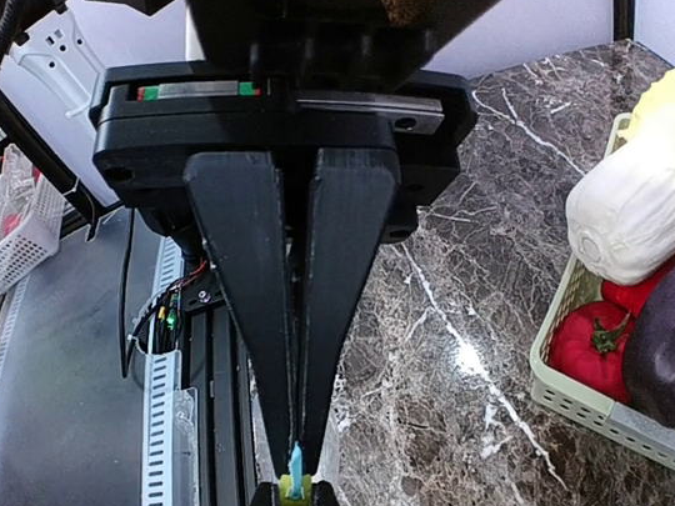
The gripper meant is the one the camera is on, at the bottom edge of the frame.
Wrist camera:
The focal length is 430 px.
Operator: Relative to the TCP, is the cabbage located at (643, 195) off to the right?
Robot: Yes
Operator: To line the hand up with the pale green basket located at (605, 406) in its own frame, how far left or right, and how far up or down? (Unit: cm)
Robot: right by 18.3; down by 6.4
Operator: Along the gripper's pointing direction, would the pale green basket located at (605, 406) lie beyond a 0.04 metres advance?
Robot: Yes
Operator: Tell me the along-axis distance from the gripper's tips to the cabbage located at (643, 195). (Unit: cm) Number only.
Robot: 13.3
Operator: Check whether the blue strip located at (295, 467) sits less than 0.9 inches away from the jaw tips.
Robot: Yes
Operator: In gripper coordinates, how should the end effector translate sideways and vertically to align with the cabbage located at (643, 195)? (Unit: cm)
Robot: right by 20.5; up by 5.2
